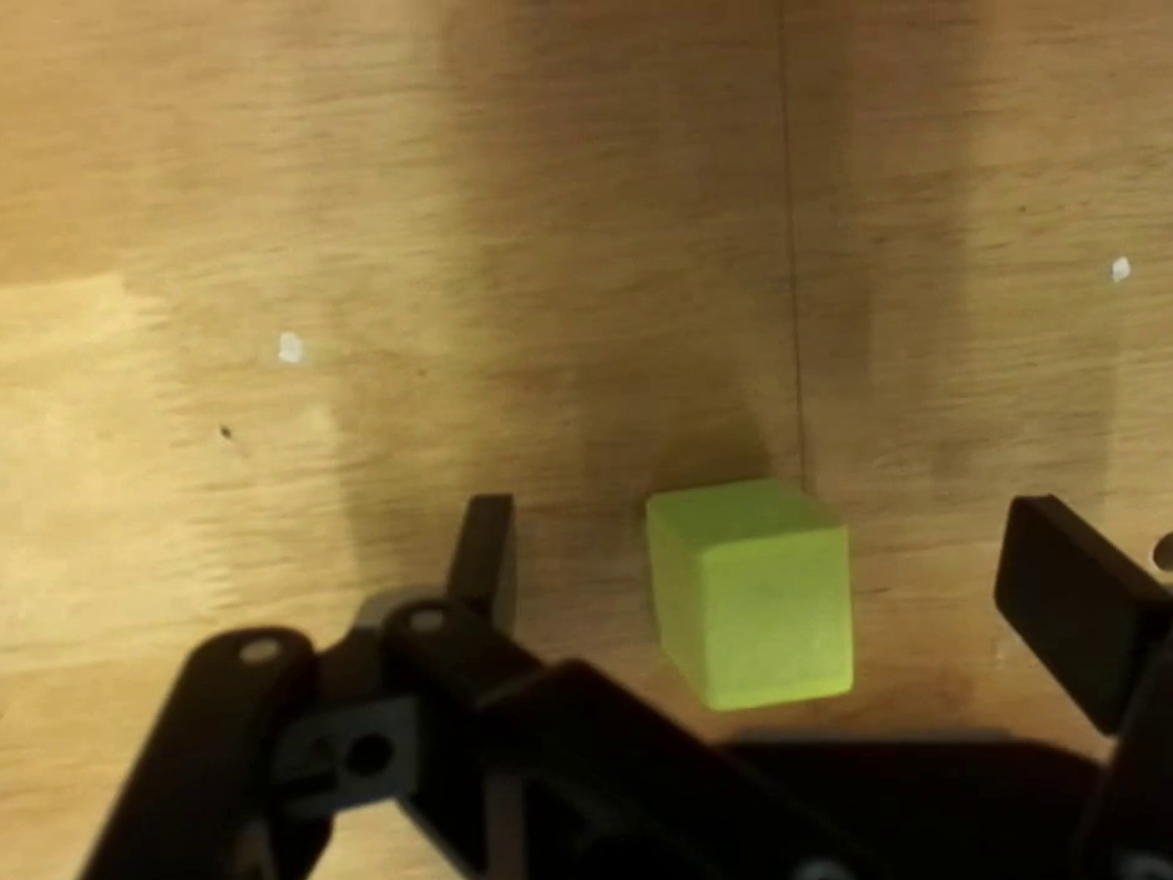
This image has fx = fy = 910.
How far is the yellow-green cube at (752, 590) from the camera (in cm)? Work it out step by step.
True size ≈ 4.3 cm
Endpoints: (740, 481), (766, 706)
Size in the image = sqrt((766 - 740)^2 + (706 - 481)^2) = 226 px
Depth = focal length * true size / size in the image = 910 * 4.3 / 226 = 17.3 cm
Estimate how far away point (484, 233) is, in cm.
16.8
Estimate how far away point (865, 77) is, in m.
0.165
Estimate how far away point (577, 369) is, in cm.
17.7
